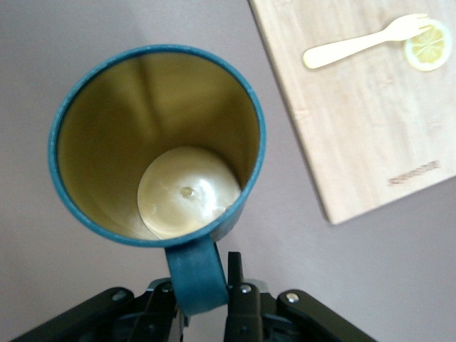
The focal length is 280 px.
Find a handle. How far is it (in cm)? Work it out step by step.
Position in the image: (198, 281)
Edges: (172, 282), (222, 269)
Apparent span = sqrt((222 - 172)^2 + (282 - 269)^2) = 52 px
True span ≈ 1.9 cm
Distance from the camera = focal length * true span / apparent span = 280 * 1.9 / 52 = 10.2 cm
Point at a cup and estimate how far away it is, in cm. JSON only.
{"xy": [155, 101], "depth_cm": 13.7}
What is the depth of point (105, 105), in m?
0.12
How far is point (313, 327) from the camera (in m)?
0.09
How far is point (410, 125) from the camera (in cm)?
34.3
